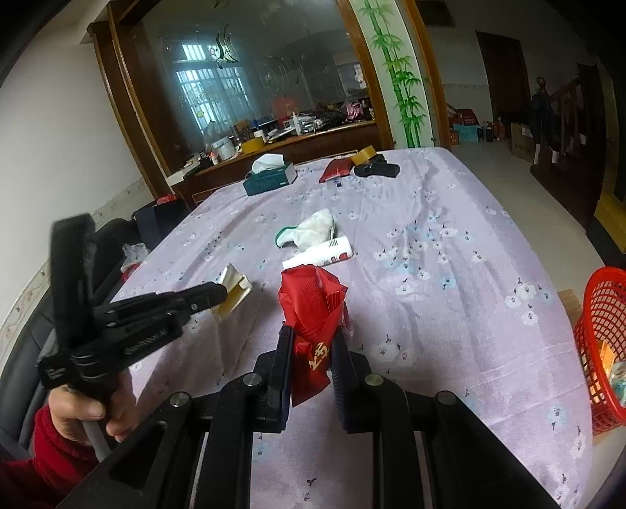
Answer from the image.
Please verify whether the lens is less than 8.8 centimeters from the spot at pixel (210, 405). Return a boolean.

true

Please verify whether the lens is less than 40 centimeters from the spot at pixel (333, 419). Return a boolean.

true

Please verify whether the lens is less than 40 centimeters from the spot at pixel (475, 330). Return a boolean.

true

Please verify whether the lens is less than 66 centimeters from the spot at pixel (372, 247). Return a boolean.

true

Please verify whether the lens is less than 7 centimeters from the spot at pixel (282, 463). Return a boolean.

false

Please verify whether the lens is less than 4.1 centimeters from the spot at pixel (367, 385). Return a boolean.

false

